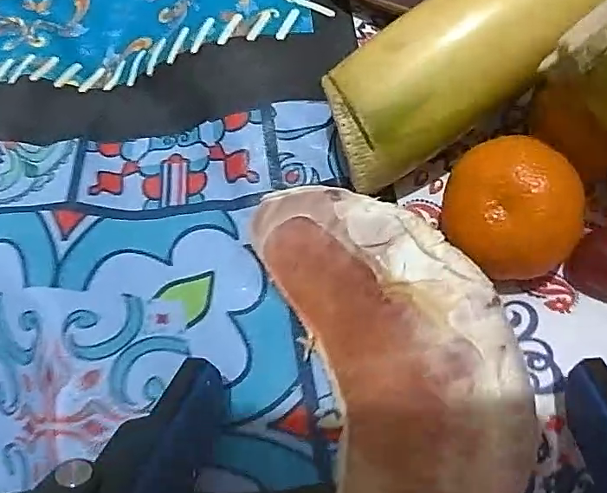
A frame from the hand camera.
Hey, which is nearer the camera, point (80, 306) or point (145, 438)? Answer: Point (145, 438)
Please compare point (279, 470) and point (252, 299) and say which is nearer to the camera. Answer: Point (279, 470)
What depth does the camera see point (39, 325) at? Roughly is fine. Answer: 13 centimeters
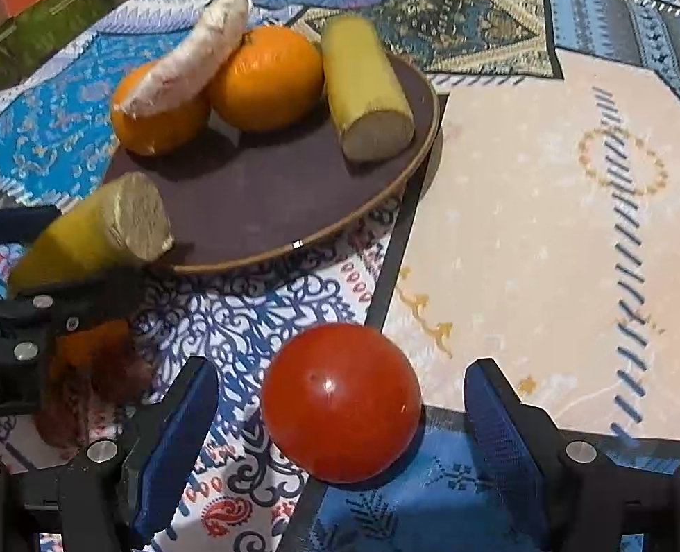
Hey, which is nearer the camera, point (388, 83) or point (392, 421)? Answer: Point (392, 421)
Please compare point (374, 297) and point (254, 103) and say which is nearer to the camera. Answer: Point (374, 297)
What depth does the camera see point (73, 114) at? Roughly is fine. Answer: 29 centimeters
